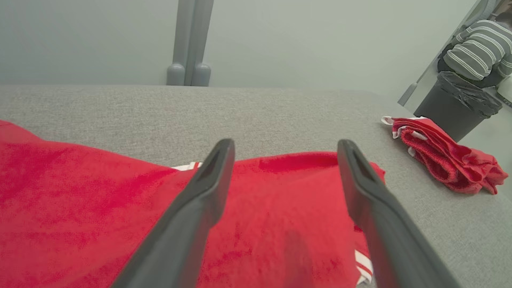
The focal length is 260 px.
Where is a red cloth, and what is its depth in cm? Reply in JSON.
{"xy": [465, 168], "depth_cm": 34.5}
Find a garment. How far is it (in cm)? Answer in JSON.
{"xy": [487, 49], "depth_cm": 217.0}
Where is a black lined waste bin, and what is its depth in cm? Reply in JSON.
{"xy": [458, 105], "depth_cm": 108.1}
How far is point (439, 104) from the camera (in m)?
1.143
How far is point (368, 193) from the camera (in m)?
0.078
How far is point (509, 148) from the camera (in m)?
1.744
